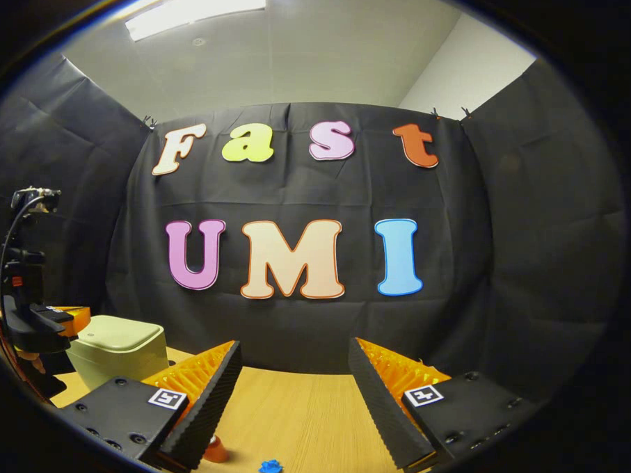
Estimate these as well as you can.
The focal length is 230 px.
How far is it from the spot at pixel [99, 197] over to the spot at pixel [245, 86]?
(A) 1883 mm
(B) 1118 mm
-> A
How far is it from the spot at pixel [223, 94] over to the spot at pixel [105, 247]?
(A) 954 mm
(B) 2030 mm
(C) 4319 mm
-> B
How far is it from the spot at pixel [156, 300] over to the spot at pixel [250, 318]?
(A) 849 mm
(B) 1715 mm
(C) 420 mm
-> C
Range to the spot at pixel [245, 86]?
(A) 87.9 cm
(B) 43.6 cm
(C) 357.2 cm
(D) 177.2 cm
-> D
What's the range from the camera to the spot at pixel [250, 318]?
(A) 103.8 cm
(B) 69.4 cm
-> B
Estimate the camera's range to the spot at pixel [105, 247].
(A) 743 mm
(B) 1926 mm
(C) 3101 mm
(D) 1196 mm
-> A
